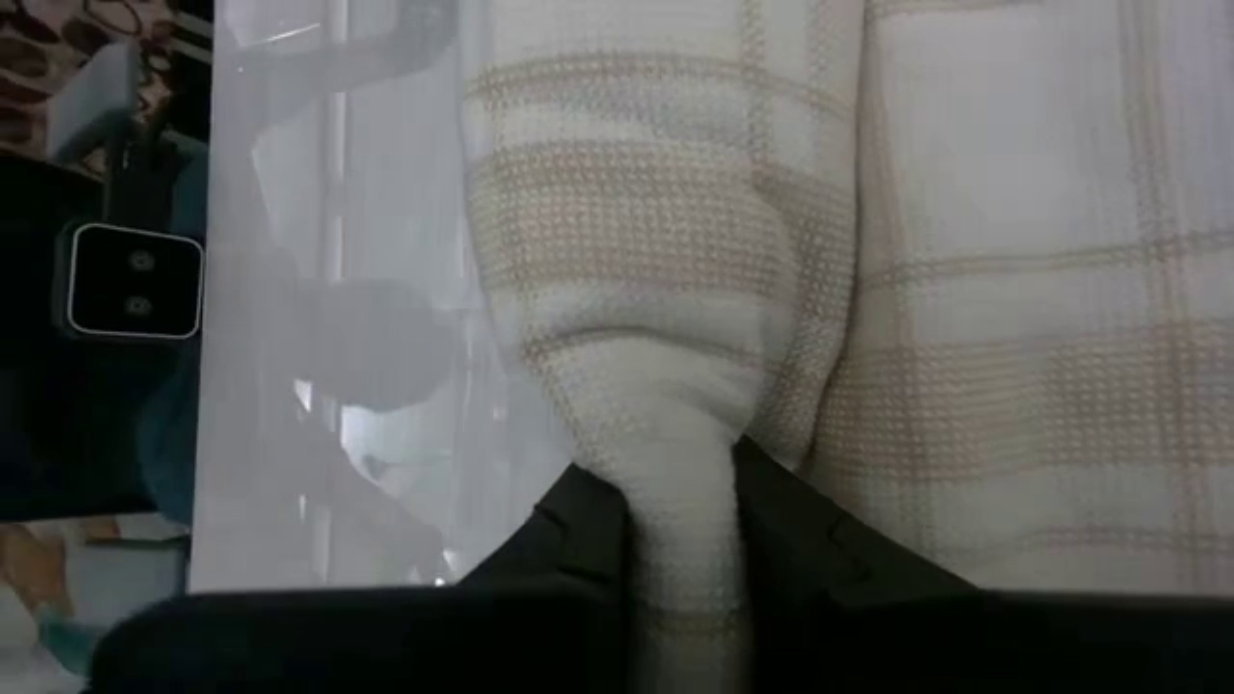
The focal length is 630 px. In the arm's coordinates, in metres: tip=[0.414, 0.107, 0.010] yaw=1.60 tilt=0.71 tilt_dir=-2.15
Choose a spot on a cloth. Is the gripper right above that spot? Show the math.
Cloth: pixel (984, 382)
Spot straight below the gripper: (702, 452)
Gap right in the picture ~ 0.043 m
Gap up in the picture ~ 0.014 m
Picture right, in the arm's axes = (cos(yaw), sin(yaw)) = (cos(1.60), sin(1.60)) = (-0.029, 1.000)
Picture up, in the arm's axes = (-sin(yaw), cos(yaw)) = (-1.000, -0.029)
Move = gap right * picture right + gap up * picture up = 0.043 * (-0.029, 1.000) + 0.014 * (-1.000, -0.029) = (-0.015, 0.043) m
Target = tip + move = (0.414, 0.107) + (-0.015, 0.043) = (0.399, 0.150) m
Length of the move = sqrt((-0.015)**2 + 0.043**2) = 0.046 m
Lined up (within 0.02 m)? 0.046 >= 0.02, so no
